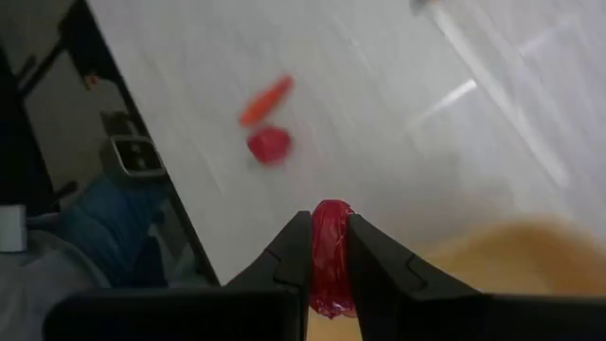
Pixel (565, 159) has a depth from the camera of 192 millimeters.
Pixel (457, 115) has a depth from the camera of 215 millimeters.
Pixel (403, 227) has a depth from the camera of 231 millimeters.
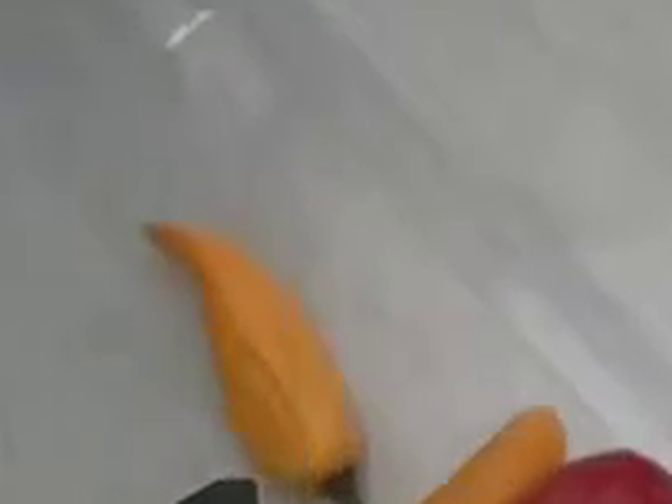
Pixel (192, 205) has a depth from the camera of 191 millimeters.
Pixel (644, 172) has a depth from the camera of 176 millimeters.
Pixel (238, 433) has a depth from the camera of 164 millimeters.
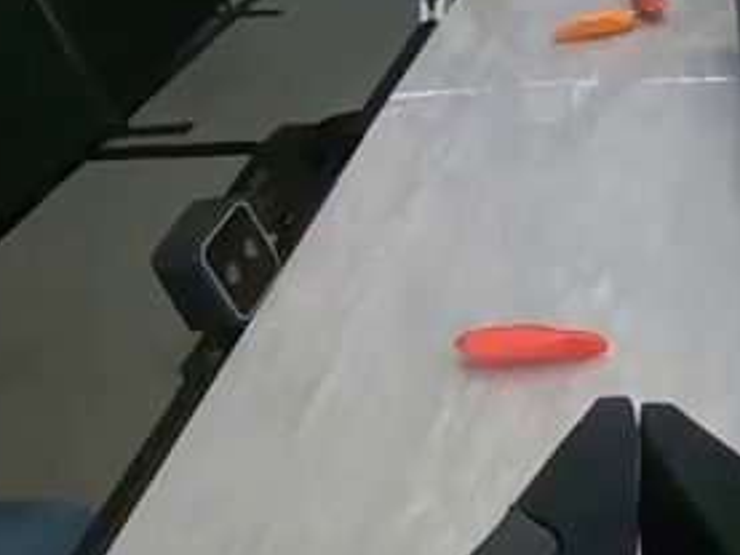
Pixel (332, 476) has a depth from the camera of 331 millimeters.
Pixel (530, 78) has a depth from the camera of 527 millimeters.
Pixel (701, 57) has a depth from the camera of 495 millimeters.
